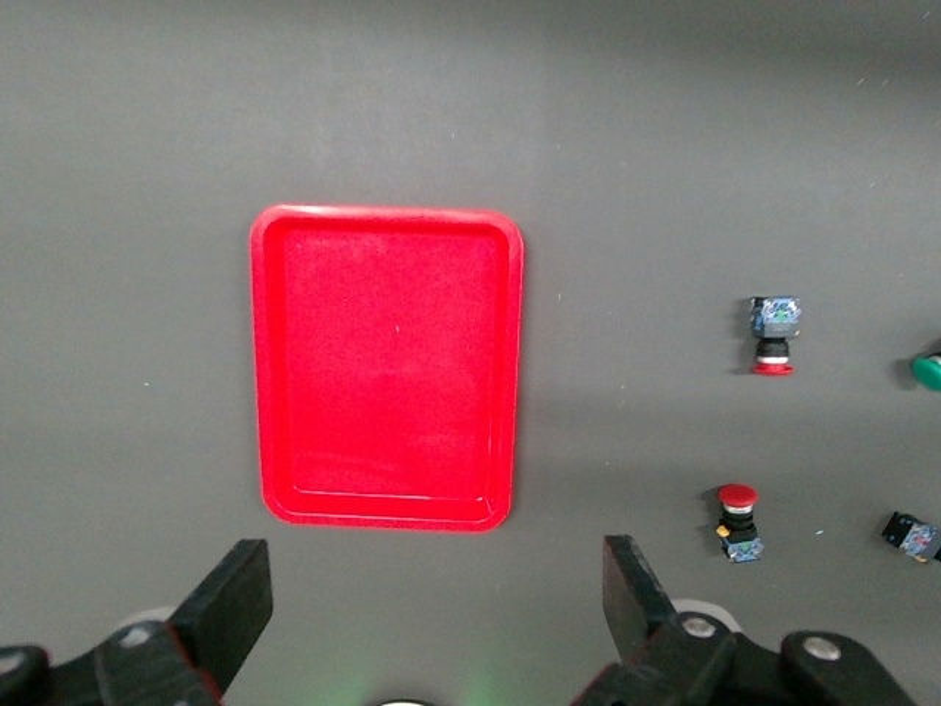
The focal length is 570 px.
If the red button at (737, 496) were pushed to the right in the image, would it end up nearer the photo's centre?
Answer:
No.
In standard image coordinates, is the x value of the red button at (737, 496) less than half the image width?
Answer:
No.
